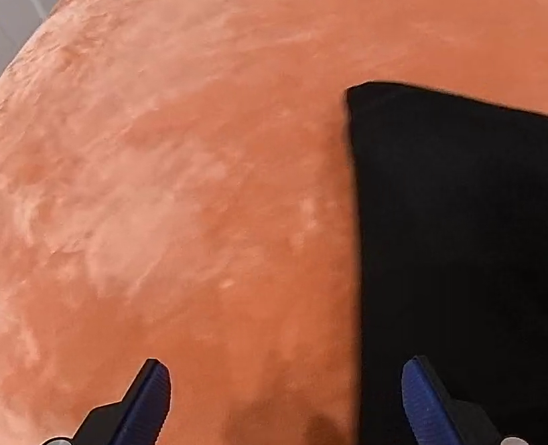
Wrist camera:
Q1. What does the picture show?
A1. A black piece of fabric lies on a soft-looking orange surface, with two dark gripper fingertips at the bottom edge.

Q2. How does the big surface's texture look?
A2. Soft and plush, with lighter patches

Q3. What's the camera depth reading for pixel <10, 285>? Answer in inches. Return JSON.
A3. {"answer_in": 10.2}

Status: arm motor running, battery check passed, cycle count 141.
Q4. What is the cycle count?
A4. The cycle count is 141.

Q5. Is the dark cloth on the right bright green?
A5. No, it's black.

